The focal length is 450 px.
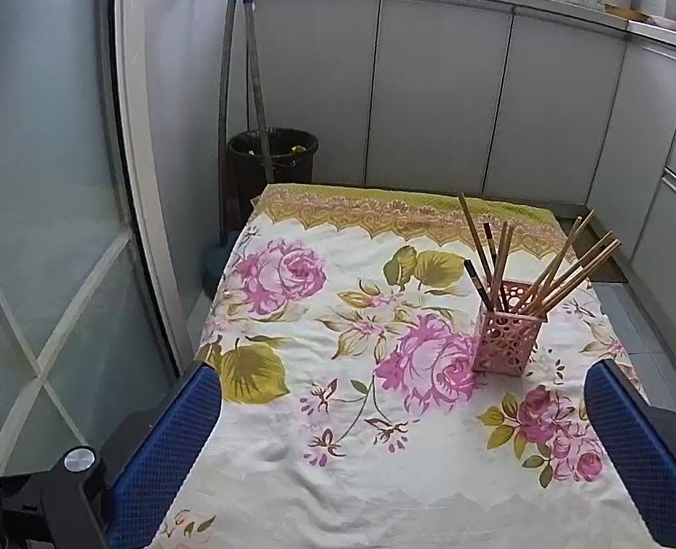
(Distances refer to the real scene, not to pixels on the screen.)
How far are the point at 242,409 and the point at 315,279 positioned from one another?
0.261 m

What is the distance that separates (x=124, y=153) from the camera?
19.50 inches

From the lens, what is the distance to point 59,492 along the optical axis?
65mm

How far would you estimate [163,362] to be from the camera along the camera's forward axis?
68.5cm

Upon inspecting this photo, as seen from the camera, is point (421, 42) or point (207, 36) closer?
point (207, 36)

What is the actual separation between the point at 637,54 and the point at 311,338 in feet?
4.207

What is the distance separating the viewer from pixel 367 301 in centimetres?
65.8

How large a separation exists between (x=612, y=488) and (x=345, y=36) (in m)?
1.285

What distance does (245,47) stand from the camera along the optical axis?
1242mm

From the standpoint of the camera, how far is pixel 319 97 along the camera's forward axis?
4.349 feet

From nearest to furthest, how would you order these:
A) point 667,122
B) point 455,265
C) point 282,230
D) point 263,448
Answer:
1. point 263,448
2. point 455,265
3. point 282,230
4. point 667,122

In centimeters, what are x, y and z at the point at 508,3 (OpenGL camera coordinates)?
(48.1, 80.3, -108.1)

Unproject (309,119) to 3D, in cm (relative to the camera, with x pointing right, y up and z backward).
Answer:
(-9.9, 49.0, -137.3)

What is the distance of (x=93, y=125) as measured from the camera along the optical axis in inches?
17.35

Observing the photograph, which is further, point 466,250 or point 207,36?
point 207,36

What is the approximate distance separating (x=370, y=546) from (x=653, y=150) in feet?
4.006

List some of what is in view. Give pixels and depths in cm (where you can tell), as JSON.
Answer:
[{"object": "black bin", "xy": [271, 162], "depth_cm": 102.5}, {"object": "chopsticks", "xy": [554, 273]}, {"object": "pink perforated holder", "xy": [507, 337], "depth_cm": 50.5}, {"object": "floral tablecloth", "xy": [332, 456], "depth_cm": 44.6}]

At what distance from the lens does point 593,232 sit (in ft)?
4.741
